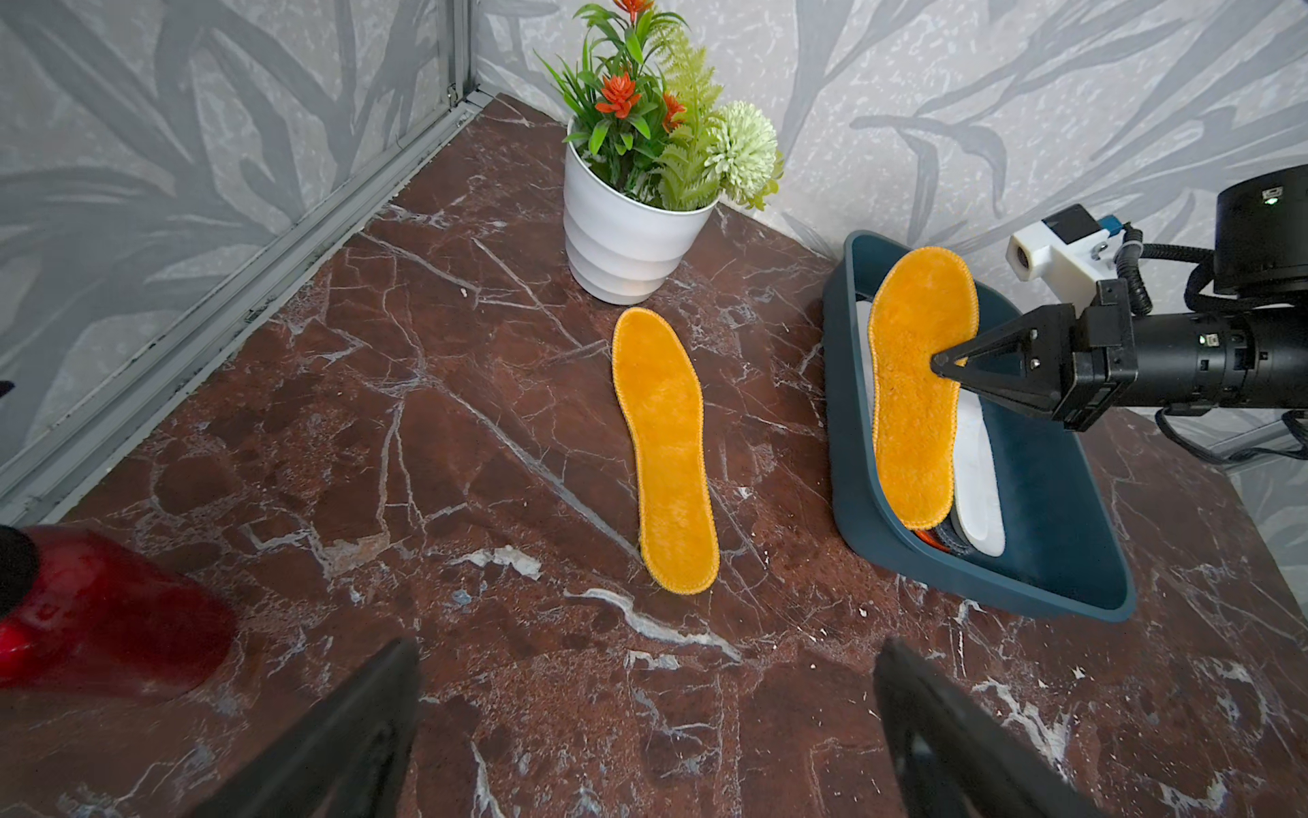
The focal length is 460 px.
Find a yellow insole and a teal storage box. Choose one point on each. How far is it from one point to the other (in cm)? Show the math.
Yellow insole: at (656, 382), depth ≈ 39.3 cm
Teal storage box: at (1060, 569), depth ≈ 40.4 cm
Offset across the image ≈ 38.9 cm
Depth offset = 40.4 − 39.3 = 1.1 cm
Total distance = √(offset across the image² + depth offset²) = √(38.9² + 1.1²) = 38.9 cm
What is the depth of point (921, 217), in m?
0.570
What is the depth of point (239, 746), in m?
0.214
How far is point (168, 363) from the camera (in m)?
0.318
